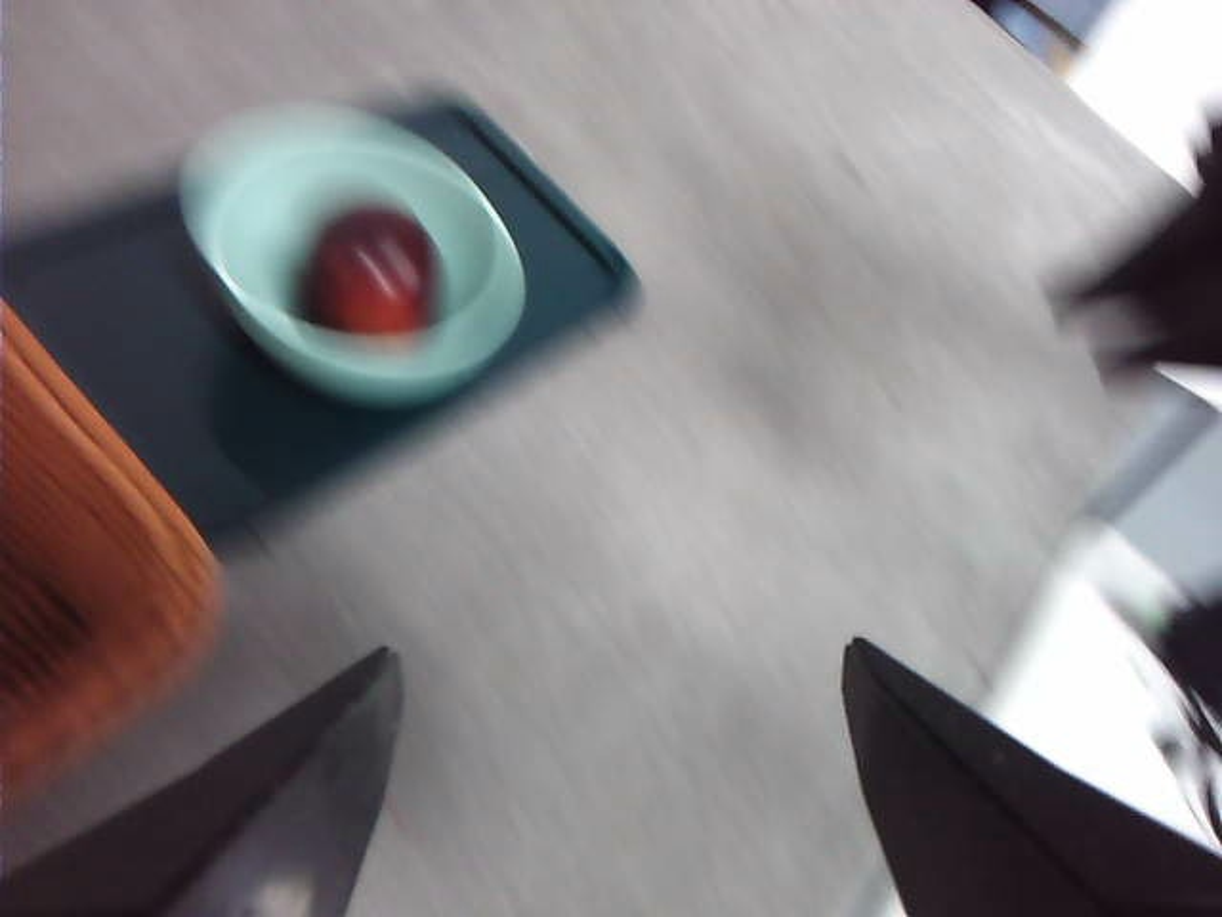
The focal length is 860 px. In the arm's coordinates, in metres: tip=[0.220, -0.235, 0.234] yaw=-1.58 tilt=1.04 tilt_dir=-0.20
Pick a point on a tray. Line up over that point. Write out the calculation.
Tray: at (111, 287)
Spot straight below the gripper: below the picture
Gap right in the picture: about -0.164 m
Gap up in the picture: about 0.224 m
Picture right, in the arm's axes = (cos(yaw), sin(yaw)) = (cos(-1.58), sin(-1.58)) = (-0.009, -1.000)
Picture up, in the arm's axes = (-sin(yaw), cos(yaw)) = (1.000, -0.009)
Move = gap right * picture right + gap up * picture up = -0.164 * (-0.009, -1.000) + 0.224 * (1.000, -0.009) = (0.225, 0.162) m
Target = tip + move = (0.220, -0.235) + (0.225, 0.162) = (0.445, -0.073) m
Length of the move = sqrt(0.225^2 + 0.162^2) = 0.277 m
Lined up to begin with (within 0.02 m)? 0.277 >= 0.02, so no
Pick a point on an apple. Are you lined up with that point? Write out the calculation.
Apple: at (371, 272)
Spot straight below the gripper: below the picture
Gap right in the picture: about -0.063 m
Gap up in the picture: about 0.223 m
Picture right, in the arm's axes = (cos(yaw), sin(yaw)) = (cos(-1.58), sin(-1.58)) = (-0.009, -1.000)
Picture up, in the arm's axes = (-sin(yaw), cos(yaw)) = (1.000, -0.009)
Move = gap right * picture right + gap up * picture up = -0.063 * (-0.009, -1.000) + 0.223 * (1.000, -0.009) = (0.224, 0.061) m
Target = tip + move = (0.220, -0.235) + (0.224, 0.061) = (0.444, -0.174) m
Length of the move = sqrt(0.224^2 + 0.061^2) = 0.232 m
Lined up (within 0.02 m)? 0.232 >= 0.02, so no
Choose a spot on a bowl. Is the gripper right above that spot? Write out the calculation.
Bowl: at (273, 172)
Spot straight below the gripper: below the picture
Gap right in the picture: about -0.112 m
Gap up in the picture: about 0.272 m
Picture right, in the arm's axes = (cos(yaw), sin(yaw)) = (cos(-1.58), sin(-1.58)) = (-0.009, -1.000)
Picture up, in the arm's axes = (-sin(yaw), cos(yaw)) = (1.000, -0.009)
Move = gap right * picture right + gap up * picture up = -0.112 * (-0.009, -1.000) + 0.272 * (1.000, -0.009) = (0.273, 0.110) m
Target = tip + move = (0.220, -0.235) + (0.273, 0.110) = (0.493, -0.125) m
Length of the move = sqrt(0.273^2 + 0.110^2) = 0.294 m
Lined up (within 0.02 m)? 0.294 >= 0.02, so no
